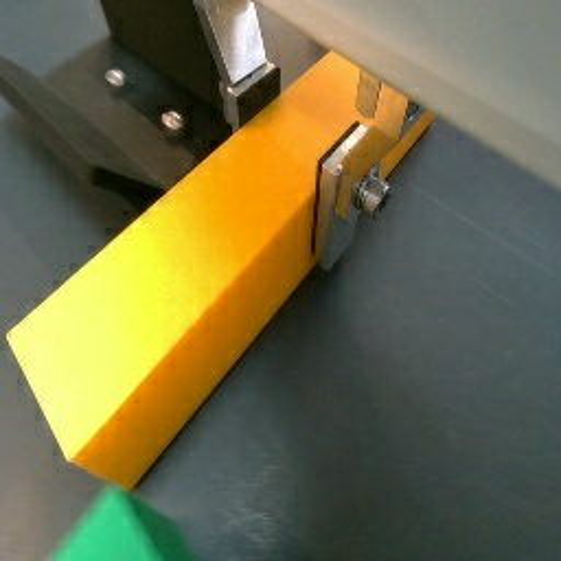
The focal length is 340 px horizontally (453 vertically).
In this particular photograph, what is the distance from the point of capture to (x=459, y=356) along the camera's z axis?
0.132m

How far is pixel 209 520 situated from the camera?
0.364 feet

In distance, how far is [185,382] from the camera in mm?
106

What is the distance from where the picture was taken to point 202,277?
0.337 ft

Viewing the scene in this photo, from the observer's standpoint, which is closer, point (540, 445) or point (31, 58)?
point (540, 445)

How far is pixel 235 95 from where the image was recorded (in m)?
0.127

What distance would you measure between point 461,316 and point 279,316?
0.075 m

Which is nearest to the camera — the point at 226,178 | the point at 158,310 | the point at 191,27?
the point at 158,310

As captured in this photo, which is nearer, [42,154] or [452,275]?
[452,275]

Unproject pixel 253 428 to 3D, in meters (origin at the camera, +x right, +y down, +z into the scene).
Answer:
(-0.008, 0.040, 0.123)

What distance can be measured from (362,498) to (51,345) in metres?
0.102

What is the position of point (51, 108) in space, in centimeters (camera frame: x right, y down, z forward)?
(-10.7, -6.2, 16.2)

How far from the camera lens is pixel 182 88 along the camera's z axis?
20.0 cm

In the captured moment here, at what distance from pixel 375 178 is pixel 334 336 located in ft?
0.170

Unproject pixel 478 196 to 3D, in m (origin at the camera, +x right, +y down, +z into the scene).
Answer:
(0.101, -0.031, 0.167)

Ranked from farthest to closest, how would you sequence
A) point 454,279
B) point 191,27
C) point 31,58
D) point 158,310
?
point 31,58 → point 191,27 → point 454,279 → point 158,310

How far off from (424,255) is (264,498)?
0.337 ft

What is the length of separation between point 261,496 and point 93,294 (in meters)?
0.072

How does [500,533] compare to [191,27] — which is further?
[191,27]

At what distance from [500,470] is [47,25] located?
33.9 cm

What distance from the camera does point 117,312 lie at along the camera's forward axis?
0.099 metres

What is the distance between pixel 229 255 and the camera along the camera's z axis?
0.106 m

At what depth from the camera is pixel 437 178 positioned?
173mm
